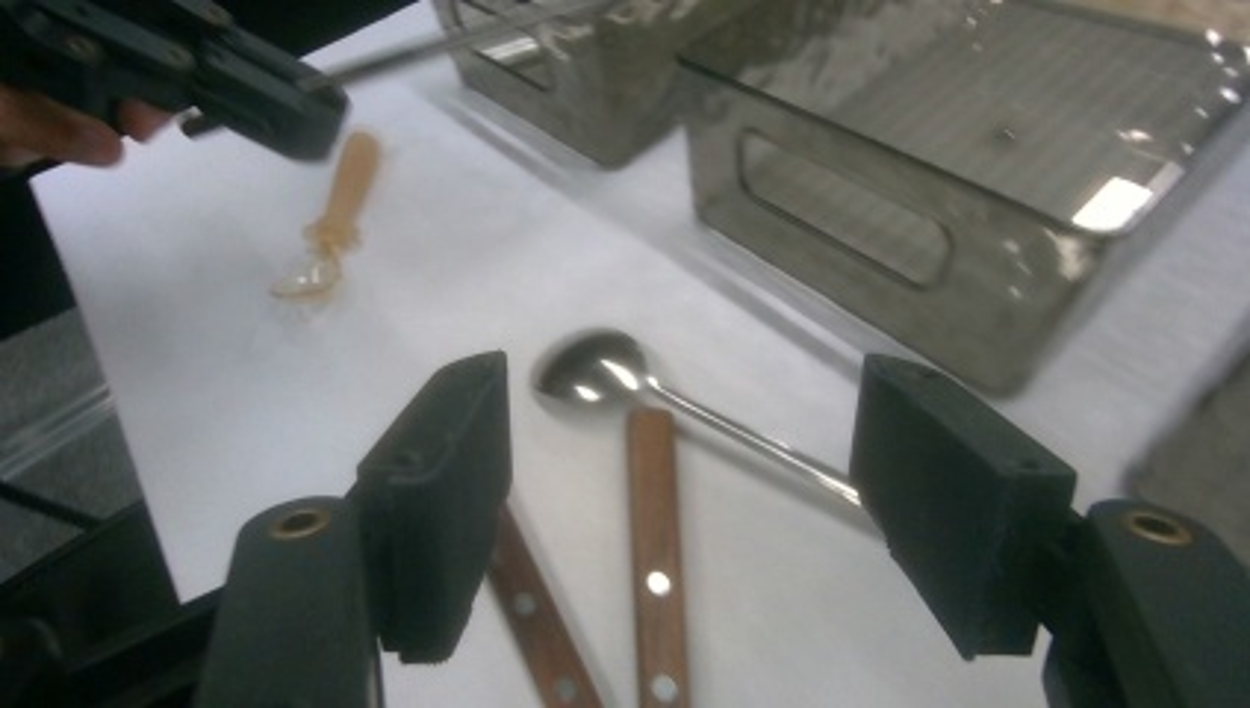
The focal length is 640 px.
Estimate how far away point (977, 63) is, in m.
0.328
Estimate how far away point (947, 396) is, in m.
0.086
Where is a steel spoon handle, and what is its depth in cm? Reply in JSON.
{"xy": [829, 479], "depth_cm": 20.4}
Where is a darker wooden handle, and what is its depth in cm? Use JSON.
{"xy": [558, 671], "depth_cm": 17.4}
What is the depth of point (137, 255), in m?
0.333
